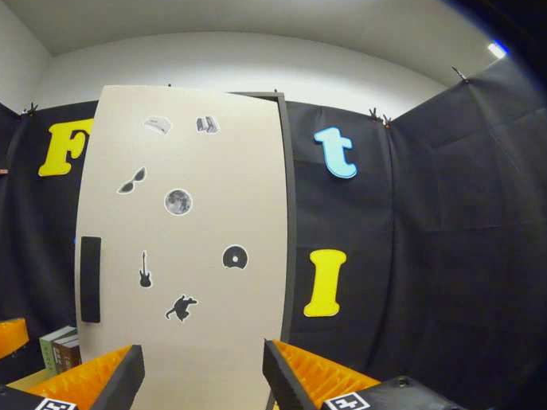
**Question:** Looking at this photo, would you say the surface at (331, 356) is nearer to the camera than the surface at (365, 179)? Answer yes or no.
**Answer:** Yes

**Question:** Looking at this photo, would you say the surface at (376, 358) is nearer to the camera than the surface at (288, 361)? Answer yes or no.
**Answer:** No

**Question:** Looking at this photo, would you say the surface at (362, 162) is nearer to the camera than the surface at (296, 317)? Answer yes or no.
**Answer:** No

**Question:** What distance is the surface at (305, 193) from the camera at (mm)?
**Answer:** 999mm

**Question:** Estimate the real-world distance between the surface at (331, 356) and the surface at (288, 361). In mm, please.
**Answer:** 1027mm

